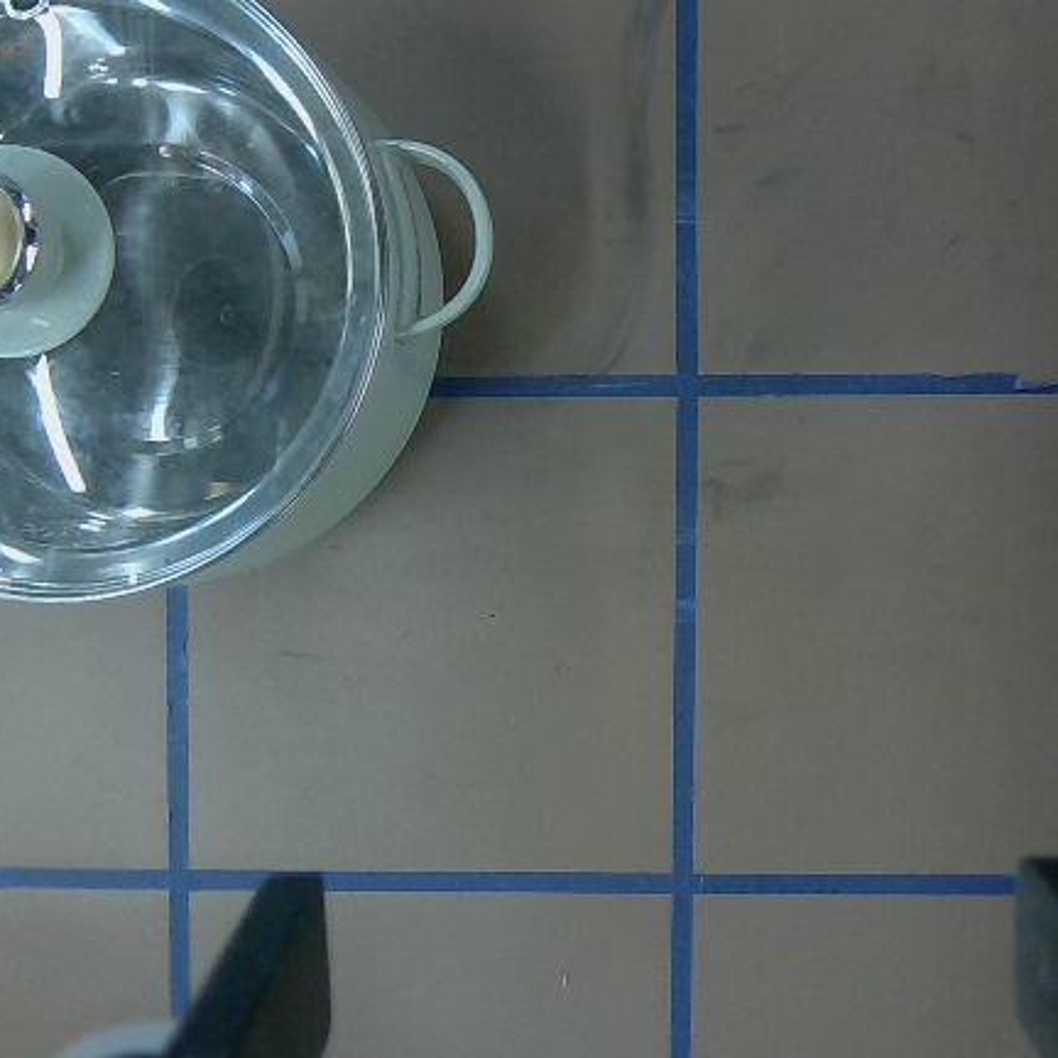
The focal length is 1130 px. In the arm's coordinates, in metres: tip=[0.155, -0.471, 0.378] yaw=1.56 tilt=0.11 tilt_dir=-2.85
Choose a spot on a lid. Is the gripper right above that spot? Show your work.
Lid: pixel (86, 300)
Going straight down, the gripper lands at: (635, 604)
Offset right in the picture ≈ -0.179 m
Offset up in the picture ≈ 0.119 m
Picture right, in the arm's axes = (cos(yaw), sin(yaw)) = (cos(1.56), sin(1.56)) = (0.011, 1.000)
Picture up, in the arm's axes = (-sin(yaw), cos(yaw)) = (-1.000, 0.011)
Move = offset right × picture right + offset up × picture up = -0.179 × (0.011, 1.000) + 0.119 × (-1.000, 0.011) = (-0.121, -0.178) m
Target = tip + move = (0.155, -0.471) + (-0.121, -0.178) = (0.034, -0.649) m
Distance to move = √((-0.121)² + (-0.178)²) = 0.215 m
Lined up (within 0.02 m)? 0.215 ≥ 0.02, so no
